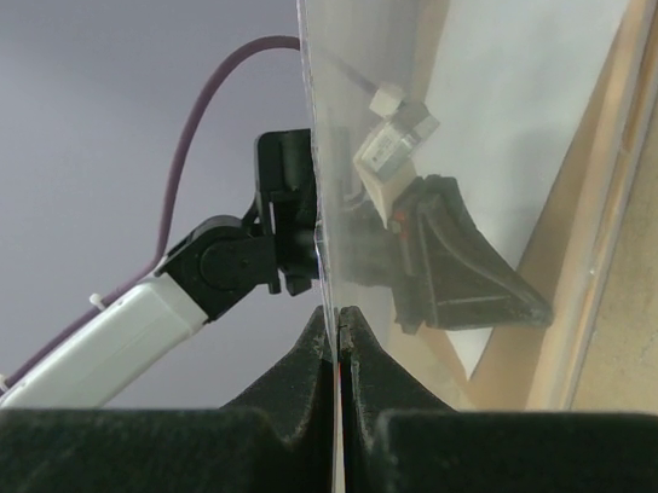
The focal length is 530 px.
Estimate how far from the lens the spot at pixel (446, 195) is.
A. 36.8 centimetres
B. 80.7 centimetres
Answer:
A. 36.8 centimetres
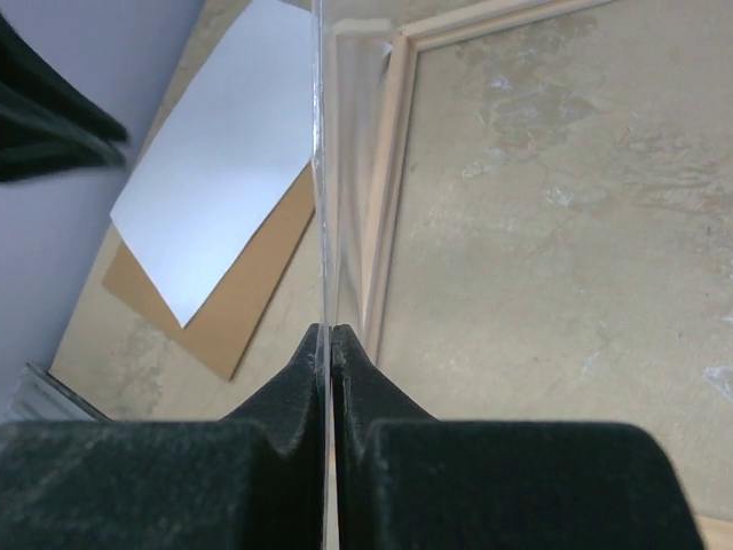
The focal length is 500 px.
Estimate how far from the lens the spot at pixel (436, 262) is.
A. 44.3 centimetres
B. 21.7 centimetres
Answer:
A. 44.3 centimetres
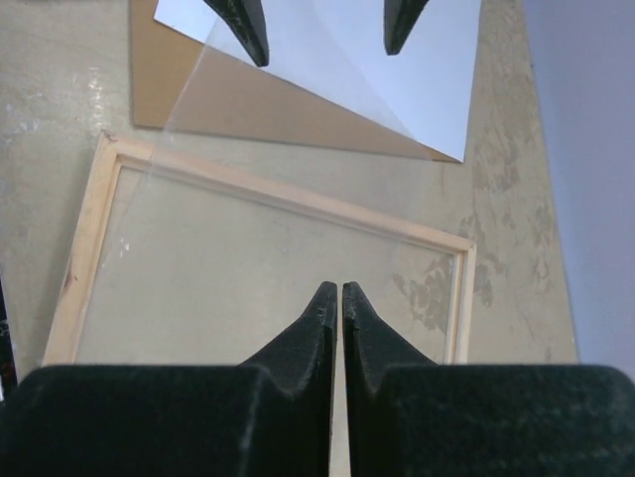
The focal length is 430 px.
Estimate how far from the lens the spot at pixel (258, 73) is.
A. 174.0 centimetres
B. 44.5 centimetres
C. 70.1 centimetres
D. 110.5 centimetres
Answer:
B. 44.5 centimetres
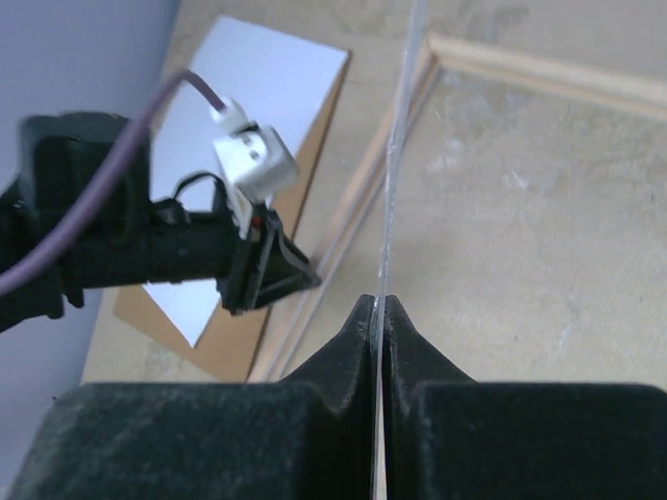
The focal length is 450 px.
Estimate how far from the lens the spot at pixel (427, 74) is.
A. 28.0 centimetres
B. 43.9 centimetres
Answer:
B. 43.9 centimetres
